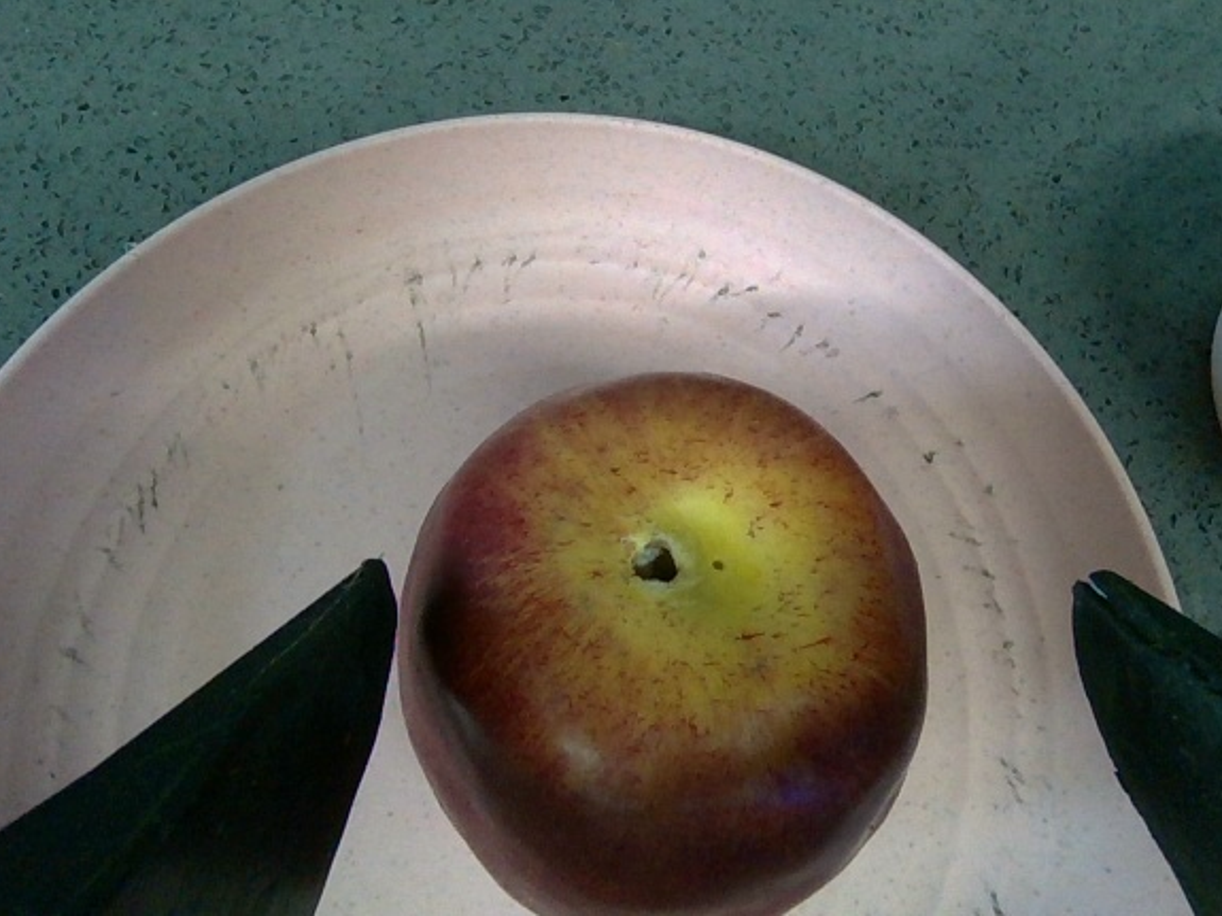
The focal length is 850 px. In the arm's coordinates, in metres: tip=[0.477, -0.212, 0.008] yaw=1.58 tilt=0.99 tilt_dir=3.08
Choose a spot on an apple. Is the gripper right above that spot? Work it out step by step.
Apple: at (666, 725)
Spot straight below the gripper: (727, 596)
Offset right in the image: about -0.008 m
Offset up in the image: about -0.015 m
Image right, in the arm's axes = (cos(yaw), sin(yaw)) = (cos(1.58), sin(1.58)) = (-0.009, 1.000)
Image up, in the arm's axes = (-sin(yaw), cos(yaw)) = (-1.000, -0.009)
Move = offset right * image right + offset up * image up = -0.008 * (-0.009, 1.000) + (-0.015) * (-1.000, -0.009) = (0.015, -0.008) m
New position = tip + move = (0.477, -0.212) + (0.015, -0.008) = (0.492, -0.220) m
Distance to move = sqrt(0.015^2 + (-0.008)^2) = 0.017 m
Lined up (within 0.02 m)? 0.017 < 0.02, so yes
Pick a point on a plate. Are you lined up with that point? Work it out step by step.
Plate: at (251, 385)
Spot straight below the gripper: (727, 596)
Offset right in the image: about -0.084 m
Offset up in the image: about 0.057 m
Image right, in the arm's axes = (cos(yaw), sin(yaw)) = (cos(1.58), sin(1.58)) = (-0.009, 1.000)
Image up, in the arm's axes = (-sin(yaw), cos(yaw)) = (-1.000, -0.009)
Move = offset right * image right + offset up * image up = -0.084 * (-0.009, 1.000) + 0.057 * (-1.000, -0.009) = (-0.056, -0.085) m
New position = tip + move = (0.477, -0.212) + (-0.056, -0.085) = (0.421, -0.297) m
Distance to move = sqrt((-0.056)^2 + (-0.085)^2) = 0.102 m
Lined up (within 0.02 m)? 0.102 >= 0.02, so no
